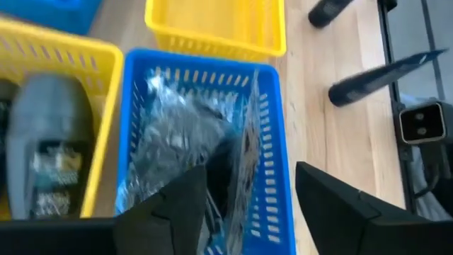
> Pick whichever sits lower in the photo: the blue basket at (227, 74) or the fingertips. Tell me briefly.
The fingertips are lower in the photo.
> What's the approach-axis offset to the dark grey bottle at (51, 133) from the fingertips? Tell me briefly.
Approx. 3.1 centimetres.
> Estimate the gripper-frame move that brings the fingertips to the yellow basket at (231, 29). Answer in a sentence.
It's 0.7 centimetres to the left, 7.3 centimetres up and 17.5 centimetres forward.
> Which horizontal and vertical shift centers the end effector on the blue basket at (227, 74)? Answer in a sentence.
Move 1.1 centimetres to the left and 3.4 centimetres up.
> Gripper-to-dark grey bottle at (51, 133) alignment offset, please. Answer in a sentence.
Translate 11.7 centimetres to the left and 0.7 centimetres up.
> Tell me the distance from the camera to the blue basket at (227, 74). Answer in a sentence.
Its depth is about 18.0 centimetres.
